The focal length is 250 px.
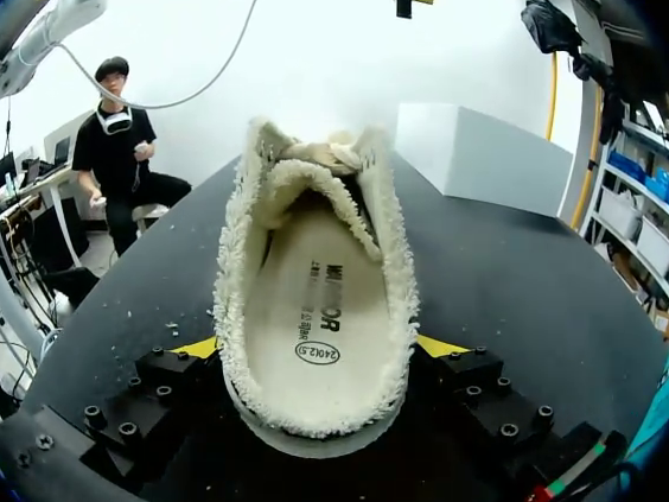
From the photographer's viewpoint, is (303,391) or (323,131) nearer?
(303,391)

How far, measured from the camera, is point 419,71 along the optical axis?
45.23 inches

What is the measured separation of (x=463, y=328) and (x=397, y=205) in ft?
0.310

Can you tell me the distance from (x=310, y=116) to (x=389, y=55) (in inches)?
24.55

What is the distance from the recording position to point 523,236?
0.264 m

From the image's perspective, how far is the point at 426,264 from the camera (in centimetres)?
19.9

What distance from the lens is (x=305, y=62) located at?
113.9 cm

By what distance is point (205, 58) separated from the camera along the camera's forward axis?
1.053 meters

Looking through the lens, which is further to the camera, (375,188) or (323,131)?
(323,131)

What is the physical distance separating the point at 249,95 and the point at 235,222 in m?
1.535

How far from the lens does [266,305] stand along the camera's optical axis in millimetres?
109

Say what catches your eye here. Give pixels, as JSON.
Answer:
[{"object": "tongue", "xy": [322, 159]}]

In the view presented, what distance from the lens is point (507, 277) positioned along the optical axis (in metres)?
0.188

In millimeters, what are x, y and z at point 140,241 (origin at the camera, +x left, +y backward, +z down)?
(190, -193, -9)

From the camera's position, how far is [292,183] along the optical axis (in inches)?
4.75

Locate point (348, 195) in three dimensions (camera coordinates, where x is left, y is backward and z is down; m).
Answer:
(-0.007, -0.127, -0.029)

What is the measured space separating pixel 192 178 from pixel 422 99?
1594mm

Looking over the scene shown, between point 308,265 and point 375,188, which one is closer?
point 375,188
